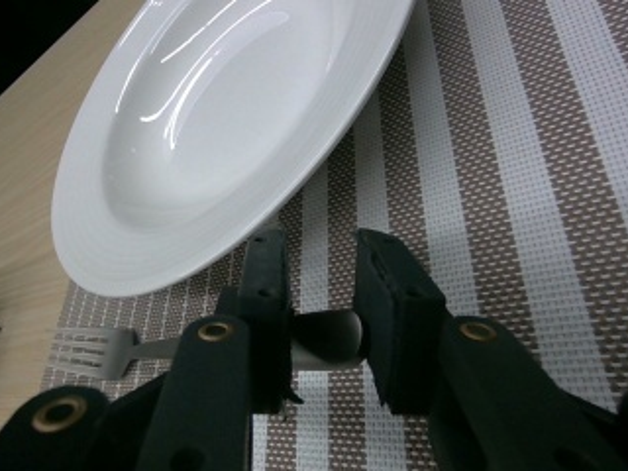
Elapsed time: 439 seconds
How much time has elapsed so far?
The elapsed time is 439 seconds.
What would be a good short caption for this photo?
Gripper at a table setting
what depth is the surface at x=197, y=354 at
6.3 cm
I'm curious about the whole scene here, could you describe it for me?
A shiny white plate and a metal fork are set out on a woven placemat with brown and white stripes, on a light wooden table. The dark jaws of a gripper reach in from the bottom of the view, around the fork's handle.
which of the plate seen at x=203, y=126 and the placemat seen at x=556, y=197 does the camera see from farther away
the plate
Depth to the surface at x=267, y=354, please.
7.4 cm
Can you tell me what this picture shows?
A black gripper is at the handle of a metal fork, next to a white plate on a striped placemat.
